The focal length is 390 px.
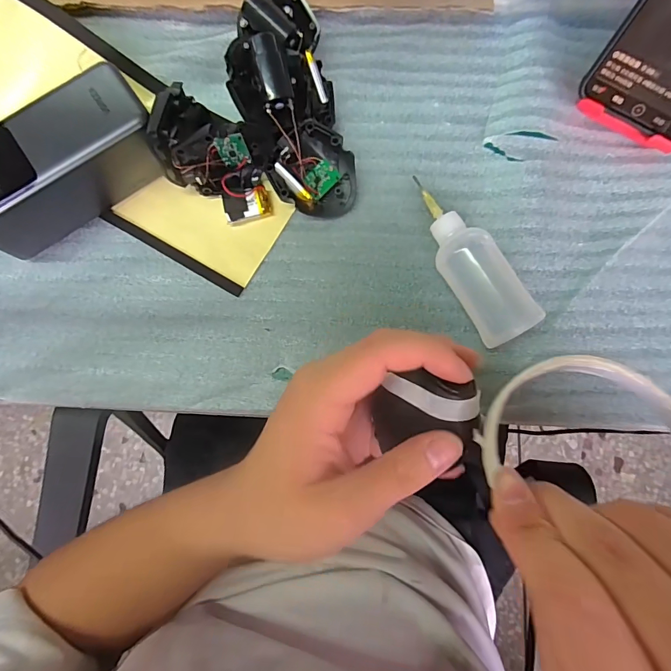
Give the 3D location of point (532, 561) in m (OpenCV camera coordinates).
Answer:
(0.061, 0.070, 0.122)

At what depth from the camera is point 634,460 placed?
964 millimetres

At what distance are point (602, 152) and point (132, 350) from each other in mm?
348

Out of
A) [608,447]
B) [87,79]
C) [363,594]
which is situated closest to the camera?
[87,79]

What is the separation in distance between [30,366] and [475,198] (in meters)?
0.32

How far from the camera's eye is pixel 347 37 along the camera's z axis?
296 mm

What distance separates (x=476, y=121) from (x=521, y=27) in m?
0.08

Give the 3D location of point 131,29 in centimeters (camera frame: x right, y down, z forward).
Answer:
(-15.4, -23.1, 29.8)

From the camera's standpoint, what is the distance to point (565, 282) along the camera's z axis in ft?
0.85

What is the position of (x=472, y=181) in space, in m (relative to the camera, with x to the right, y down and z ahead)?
(0.095, -0.107, 0.274)

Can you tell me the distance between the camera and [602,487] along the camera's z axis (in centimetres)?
95.6

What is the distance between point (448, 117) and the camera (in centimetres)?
28.3

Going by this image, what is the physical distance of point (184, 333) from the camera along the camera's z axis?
0.26 m

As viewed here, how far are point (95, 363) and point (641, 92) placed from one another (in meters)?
0.38

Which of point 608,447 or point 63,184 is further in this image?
point 608,447

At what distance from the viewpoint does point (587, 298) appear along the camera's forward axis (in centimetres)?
25.5

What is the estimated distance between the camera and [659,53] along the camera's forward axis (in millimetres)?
228

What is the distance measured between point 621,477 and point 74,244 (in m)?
1.18

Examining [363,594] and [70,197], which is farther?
[363,594]

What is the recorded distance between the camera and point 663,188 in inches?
10.21

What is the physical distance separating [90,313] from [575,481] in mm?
469

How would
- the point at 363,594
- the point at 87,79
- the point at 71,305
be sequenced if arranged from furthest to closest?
1. the point at 363,594
2. the point at 71,305
3. the point at 87,79

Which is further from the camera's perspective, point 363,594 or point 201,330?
point 363,594
